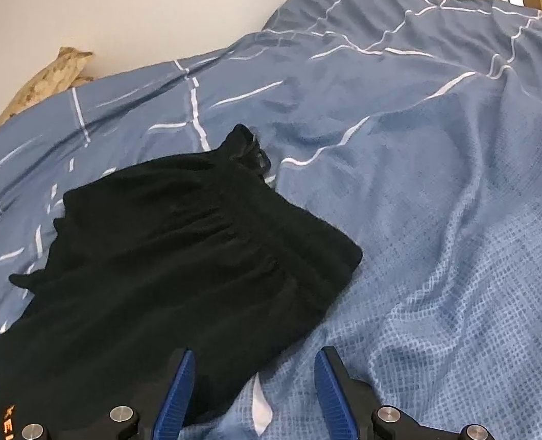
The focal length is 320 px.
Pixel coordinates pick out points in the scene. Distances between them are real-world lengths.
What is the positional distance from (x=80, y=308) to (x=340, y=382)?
0.725 ft

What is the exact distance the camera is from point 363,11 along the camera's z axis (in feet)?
2.06

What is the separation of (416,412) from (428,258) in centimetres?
7.3

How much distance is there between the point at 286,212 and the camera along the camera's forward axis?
0.616 ft

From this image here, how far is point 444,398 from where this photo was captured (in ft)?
0.27

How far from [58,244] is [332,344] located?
0.37m

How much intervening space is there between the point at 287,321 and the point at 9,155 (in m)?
0.94

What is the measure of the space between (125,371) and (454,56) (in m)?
0.50

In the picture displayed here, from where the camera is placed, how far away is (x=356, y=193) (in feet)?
0.68

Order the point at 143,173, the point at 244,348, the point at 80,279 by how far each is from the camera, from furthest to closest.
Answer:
the point at 143,173 → the point at 80,279 → the point at 244,348

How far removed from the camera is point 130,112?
725 mm

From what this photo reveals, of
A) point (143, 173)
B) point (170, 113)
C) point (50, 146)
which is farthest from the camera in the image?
point (50, 146)

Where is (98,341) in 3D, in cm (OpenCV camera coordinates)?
(-11.5, 7.8, 17.5)

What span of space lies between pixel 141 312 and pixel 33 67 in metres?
1.31

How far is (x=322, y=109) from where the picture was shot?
33.6 centimetres

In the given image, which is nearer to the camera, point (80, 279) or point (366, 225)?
point (366, 225)

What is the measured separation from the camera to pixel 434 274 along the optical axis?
0.12 meters

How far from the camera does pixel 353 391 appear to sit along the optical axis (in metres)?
0.08

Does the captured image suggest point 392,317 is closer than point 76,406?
Yes

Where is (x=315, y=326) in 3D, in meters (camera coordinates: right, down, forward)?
(0.021, 0.049, 0.139)

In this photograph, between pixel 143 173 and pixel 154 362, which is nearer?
pixel 154 362

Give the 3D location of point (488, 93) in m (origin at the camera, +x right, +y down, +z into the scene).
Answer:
(0.182, -0.115, 0.204)

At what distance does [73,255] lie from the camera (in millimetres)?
292
